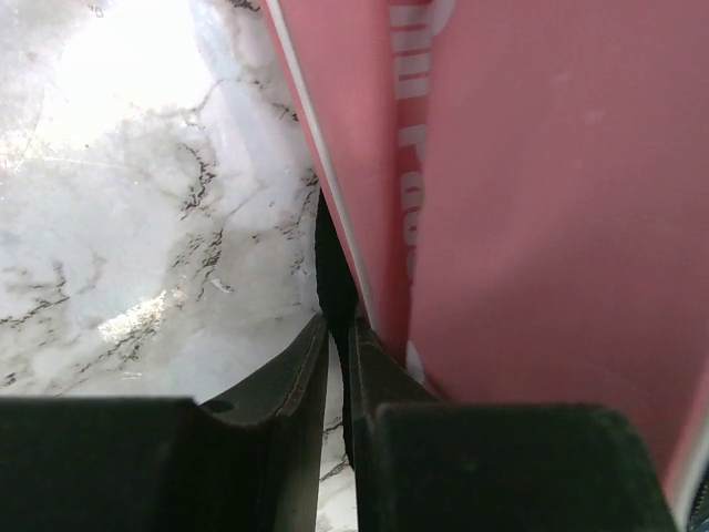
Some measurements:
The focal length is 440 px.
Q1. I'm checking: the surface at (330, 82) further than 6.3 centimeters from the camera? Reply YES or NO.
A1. YES.

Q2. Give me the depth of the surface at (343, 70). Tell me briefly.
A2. Maybe 11.3 centimeters.

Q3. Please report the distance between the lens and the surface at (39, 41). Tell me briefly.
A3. Somewhere near 10.6 centimeters.

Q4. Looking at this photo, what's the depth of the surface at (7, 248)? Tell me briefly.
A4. Approximately 12.1 centimeters.

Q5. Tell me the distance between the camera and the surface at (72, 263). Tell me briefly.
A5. 12.7 centimeters from the camera.

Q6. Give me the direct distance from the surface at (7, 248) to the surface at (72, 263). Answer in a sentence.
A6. They're about 1.7 centimeters apart.

